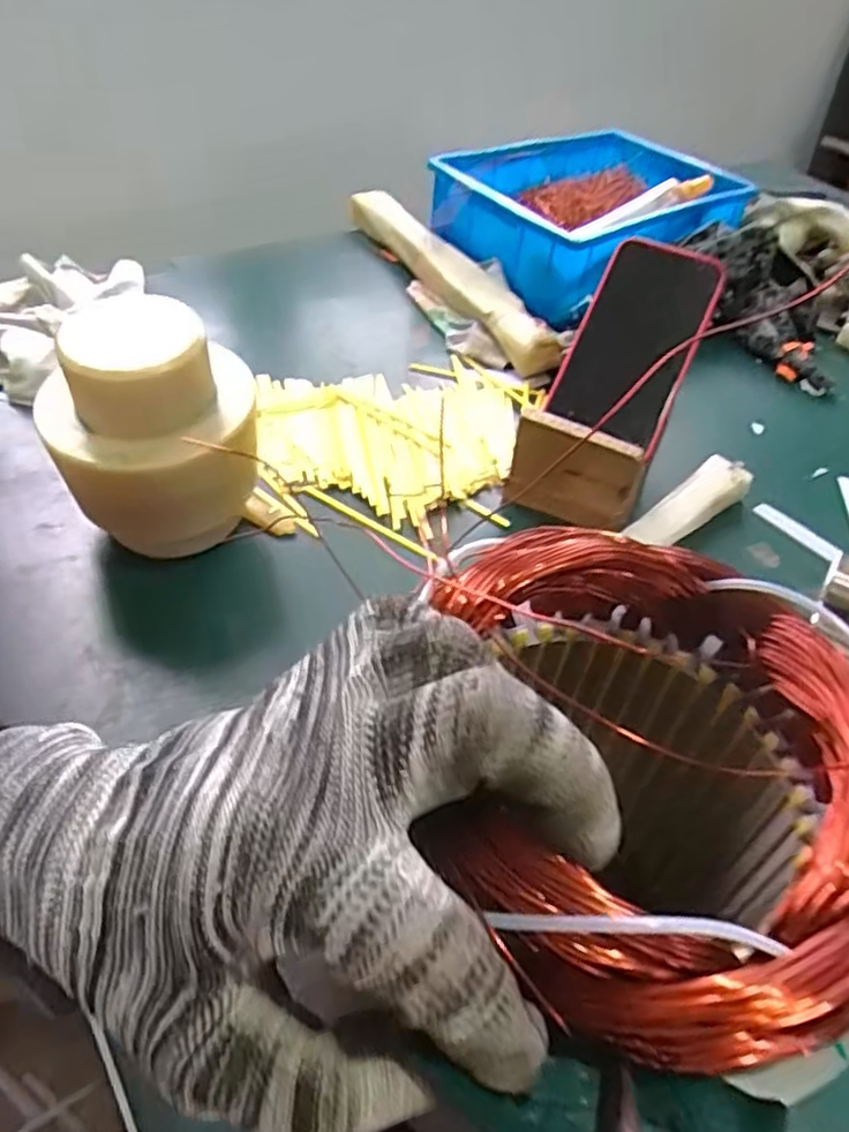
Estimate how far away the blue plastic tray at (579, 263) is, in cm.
76.6
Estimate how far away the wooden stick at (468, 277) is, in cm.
70.7
